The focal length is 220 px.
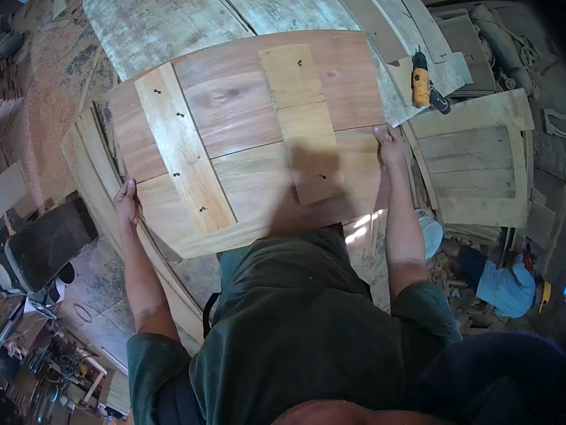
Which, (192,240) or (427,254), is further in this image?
(427,254)

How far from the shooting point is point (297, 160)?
20.70 inches

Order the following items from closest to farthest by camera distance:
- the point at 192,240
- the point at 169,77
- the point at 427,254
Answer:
1. the point at 169,77
2. the point at 192,240
3. the point at 427,254

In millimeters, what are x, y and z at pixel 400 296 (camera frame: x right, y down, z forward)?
(214, 149, 329)

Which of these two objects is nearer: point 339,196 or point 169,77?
point 169,77

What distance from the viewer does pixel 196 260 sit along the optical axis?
1499mm

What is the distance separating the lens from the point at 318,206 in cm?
58.1

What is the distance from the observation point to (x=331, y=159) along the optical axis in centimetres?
53.3

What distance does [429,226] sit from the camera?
4.431ft

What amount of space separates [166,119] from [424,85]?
0.716 metres

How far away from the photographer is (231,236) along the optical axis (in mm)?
574

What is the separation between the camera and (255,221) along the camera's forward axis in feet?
1.886

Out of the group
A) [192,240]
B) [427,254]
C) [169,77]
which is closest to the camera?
[169,77]

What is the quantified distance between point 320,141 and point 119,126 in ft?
1.769

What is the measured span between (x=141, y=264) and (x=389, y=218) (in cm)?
58.2

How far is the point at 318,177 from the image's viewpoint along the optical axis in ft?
1.788

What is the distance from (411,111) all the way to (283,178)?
473 mm

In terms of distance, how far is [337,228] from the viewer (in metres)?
0.660

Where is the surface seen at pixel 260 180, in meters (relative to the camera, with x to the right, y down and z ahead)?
(-0.055, -0.079, 0.539)

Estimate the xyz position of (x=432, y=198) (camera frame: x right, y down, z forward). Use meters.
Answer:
(1.210, -0.106, 1.451)

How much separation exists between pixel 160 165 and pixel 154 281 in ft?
0.918

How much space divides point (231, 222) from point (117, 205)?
310 mm
